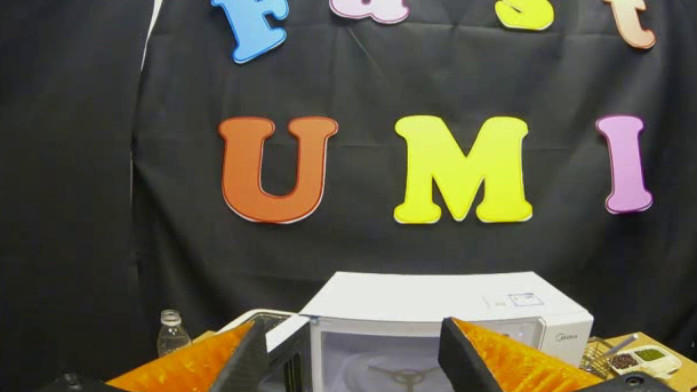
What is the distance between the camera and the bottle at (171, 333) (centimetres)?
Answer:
43.9 cm
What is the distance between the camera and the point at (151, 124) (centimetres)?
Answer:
81.9 cm
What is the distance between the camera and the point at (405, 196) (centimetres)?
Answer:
82.2 cm
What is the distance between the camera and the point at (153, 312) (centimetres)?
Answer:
84.0 cm
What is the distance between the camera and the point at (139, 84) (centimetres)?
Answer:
81.9 cm
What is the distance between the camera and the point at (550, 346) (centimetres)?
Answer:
36.3 cm
